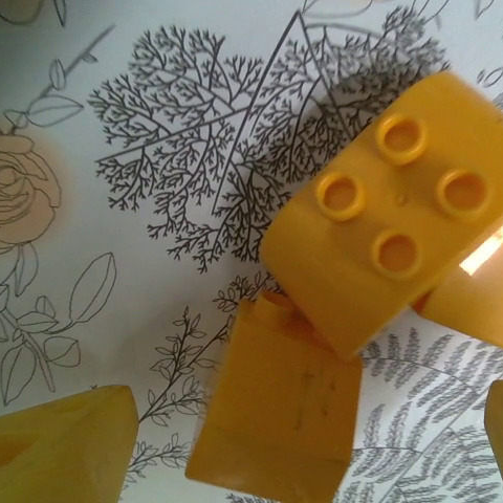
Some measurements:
Suppose the four-stud yellow brick seen at (416, 232) got nudged directly toward the yellow lego seen at (279, 403). Would it move to the left or right in the image?

Left

If I pad the canvas so the four-stud yellow brick seen at (416, 232) ends up centred, which side needs the extra padding, left or right?

Right

